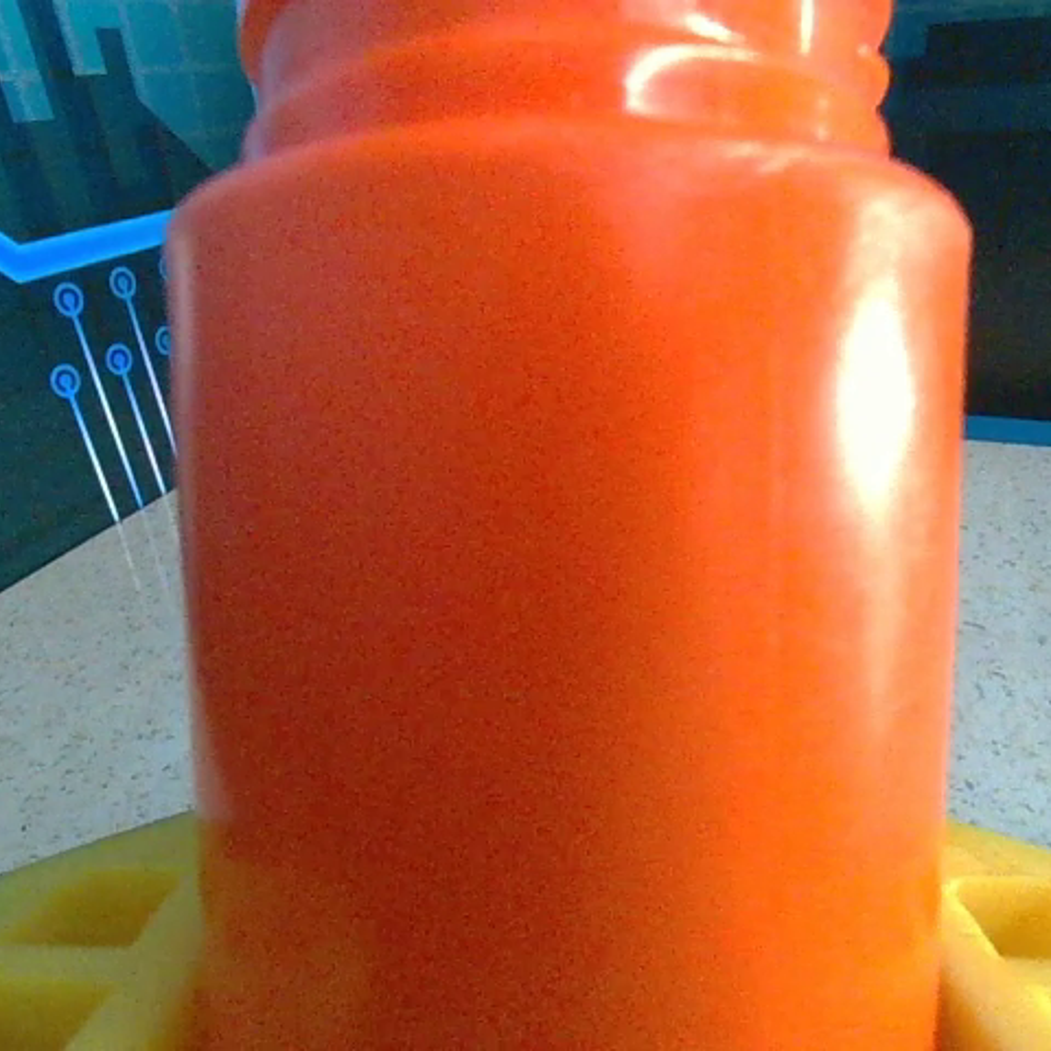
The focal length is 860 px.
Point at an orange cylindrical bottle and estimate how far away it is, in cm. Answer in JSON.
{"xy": [568, 301], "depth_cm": 4.4}
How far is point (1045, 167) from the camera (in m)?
0.488
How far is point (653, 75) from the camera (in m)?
0.046
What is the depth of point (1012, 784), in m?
0.279
